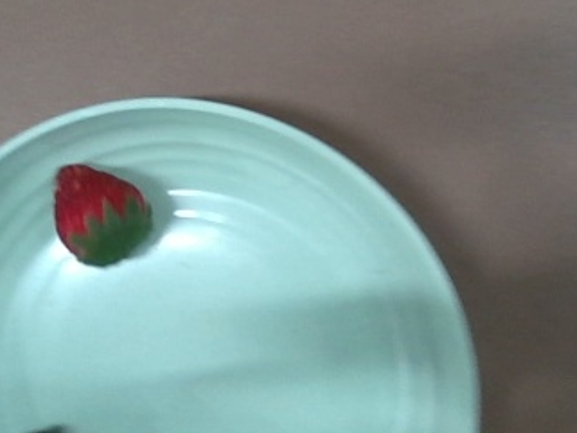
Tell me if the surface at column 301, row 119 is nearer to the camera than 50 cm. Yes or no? Yes
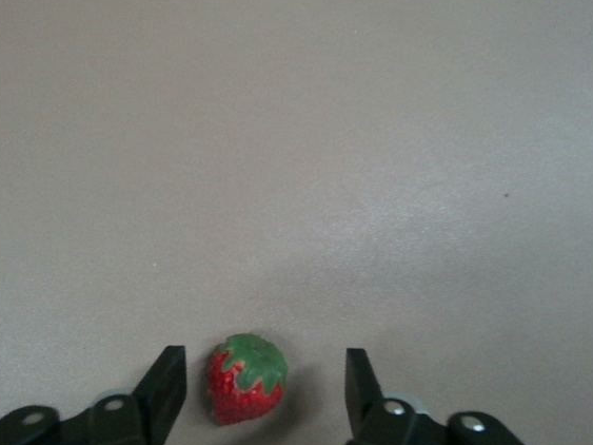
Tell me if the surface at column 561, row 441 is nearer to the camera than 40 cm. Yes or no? Yes
